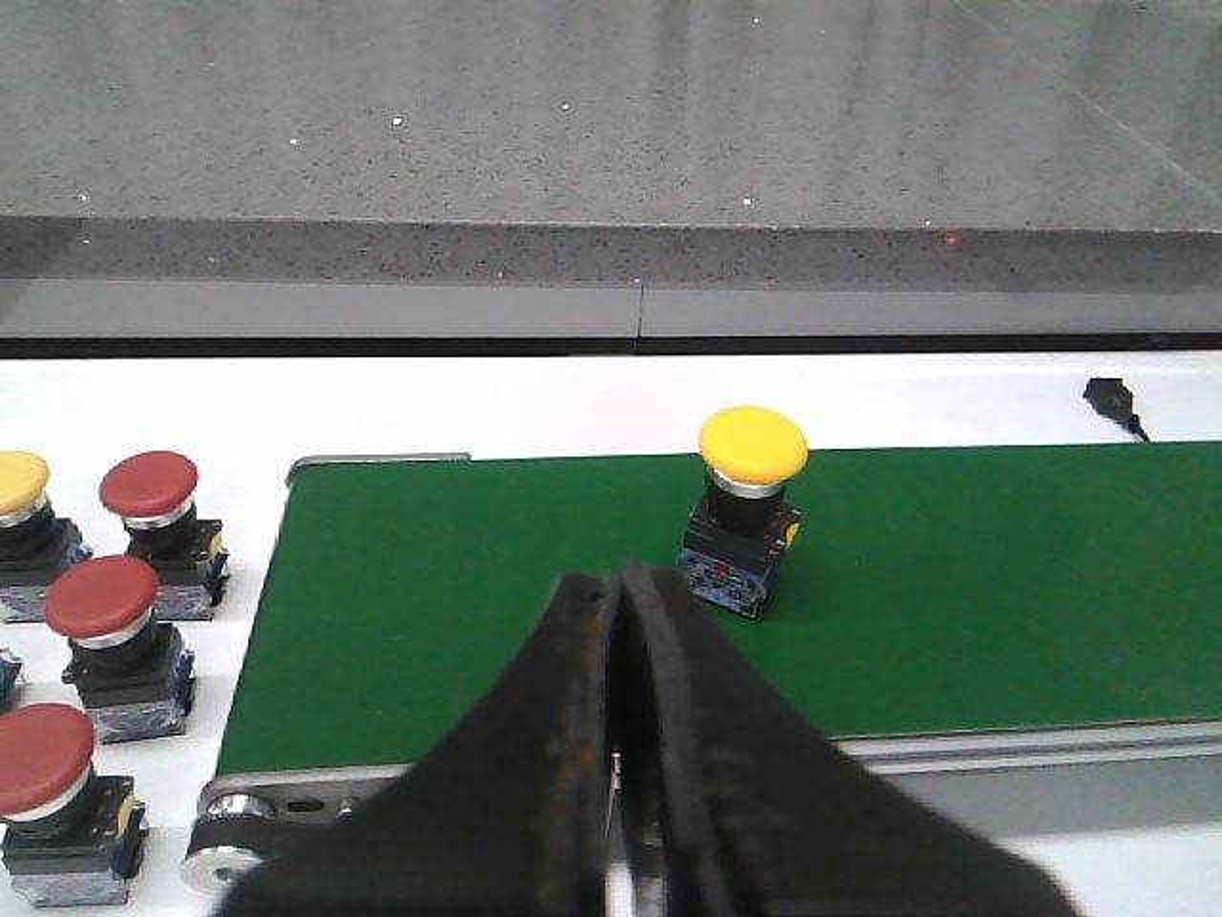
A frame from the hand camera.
Q: Would shifting the yellow button at <753, 444> a little to the left in the picture bring it closer to the red button at <44, 736> there? Answer in JSON.
A: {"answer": "yes"}
Q: Would choosing the red button at <44, 736> be an error if the request was for whichever of the red button at <44, 736> and the yellow button at <753, 444> is further left in the image? Answer in JSON.
A: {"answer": "no"}
Q: In a Cartesian frame with y pointing up over the image, would subtracting the y of the yellow button at <753, 444> from the y of the red button at <44, 736> give a negative or positive number? Answer in JSON.
A: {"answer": "negative"}
